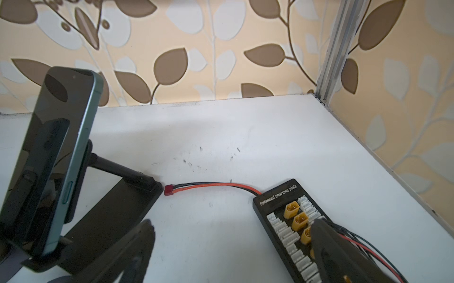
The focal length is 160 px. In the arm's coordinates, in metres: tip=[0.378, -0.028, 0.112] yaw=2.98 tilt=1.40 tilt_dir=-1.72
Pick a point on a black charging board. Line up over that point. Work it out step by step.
Black charging board: pixel (270, 202)
Where the gripper would land: (236, 282)
Error right in the image ≈ 0.044 m
Error up in the image ≈ 0.068 m
Image right, in the arm's axes = (cos(yaw), sin(yaw)) = (cos(2.98), sin(2.98)) = (-0.987, 0.161)
Image up, in the arm's axes = (-sin(yaw), cos(yaw)) = (-0.161, -0.987)
Move = error right × image right + error up × image up = 0.044 × (-0.987, 0.161) + 0.068 × (-0.161, -0.987) = (-0.054, -0.060) m
Goal = tip + move = (0.378, -0.028) + (-0.054, -0.060) = (0.324, -0.088) m
Length of the move = √((-0.054)² + (-0.060)²) = 0.081 m
Lined up to begin with (within 0.02 m)? 0.081 ≥ 0.02, so no
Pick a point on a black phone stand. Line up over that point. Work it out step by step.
Black phone stand: pixel (106, 231)
Where the gripper would land: (236, 282)
Error right in the image ≈ -0.157 m
Error up in the image ≈ 0.043 m
Image right, in the arm's axes = (cos(yaw), sin(yaw)) = (cos(2.98), sin(2.98)) = (-0.987, 0.161)
Image up, in the arm's axes = (-sin(yaw), cos(yaw)) = (-0.161, -0.987)
Move = error right × image right + error up × image up = -0.157 × (-0.987, 0.161) + 0.043 × (-0.161, -0.987) = (0.148, -0.068) m
Goal = tip + move = (0.378, -0.028) + (0.148, -0.068) = (0.526, -0.096) m
Length of the move = √(0.148² + (-0.068)²) = 0.163 m
Lined up to begin with (within 0.02 m)? 0.163 ≥ 0.02, so no
